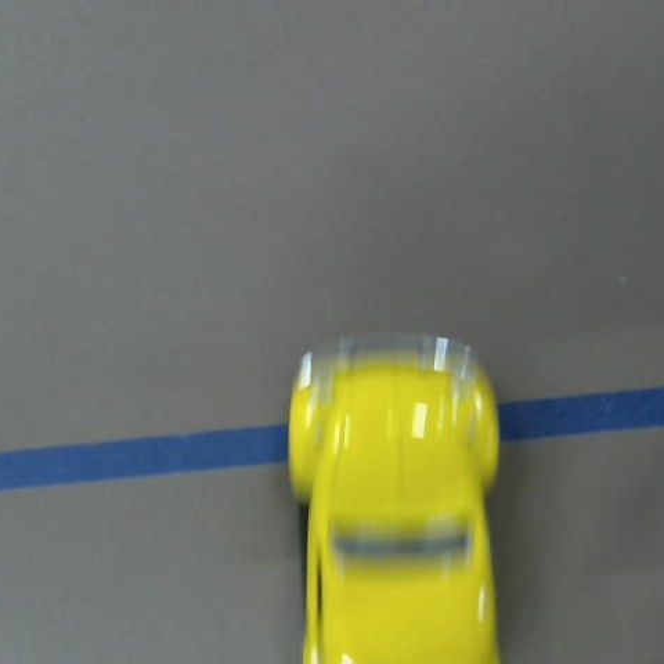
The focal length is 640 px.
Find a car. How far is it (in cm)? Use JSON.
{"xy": [393, 414], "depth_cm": 13.7}
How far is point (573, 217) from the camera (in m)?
0.166
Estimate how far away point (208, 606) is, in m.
0.171
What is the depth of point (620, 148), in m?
0.165
